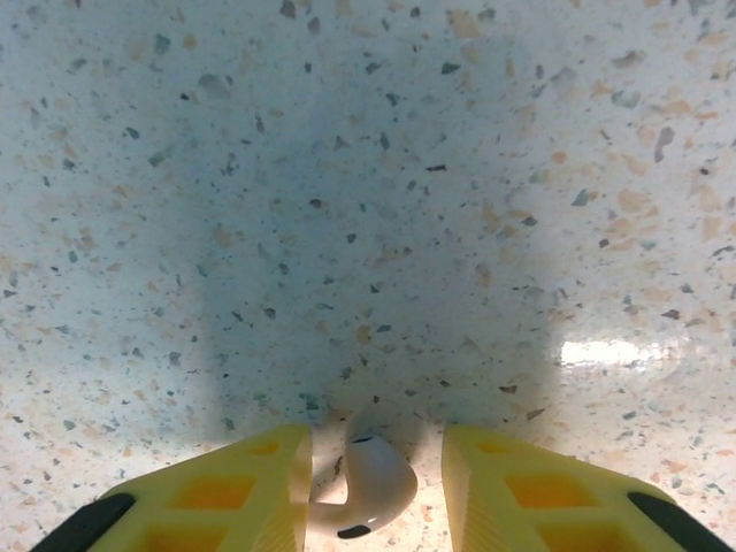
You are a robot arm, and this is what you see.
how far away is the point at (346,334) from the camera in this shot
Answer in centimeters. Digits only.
8.6
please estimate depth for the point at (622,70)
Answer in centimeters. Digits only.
6.6
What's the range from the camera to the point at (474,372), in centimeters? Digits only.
8.5
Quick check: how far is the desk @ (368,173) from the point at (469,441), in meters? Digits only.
0.051
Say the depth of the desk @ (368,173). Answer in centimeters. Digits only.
7.5
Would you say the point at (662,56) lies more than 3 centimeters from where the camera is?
Yep
